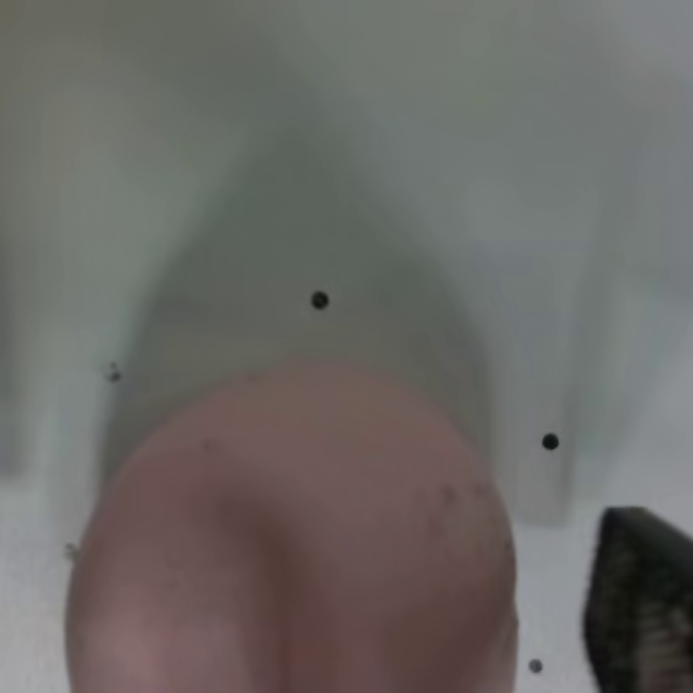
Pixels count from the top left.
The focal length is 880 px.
1. need the TCP aimed at the peach at x=292, y=534, camera frame up or down?
[A] down [B] up
B
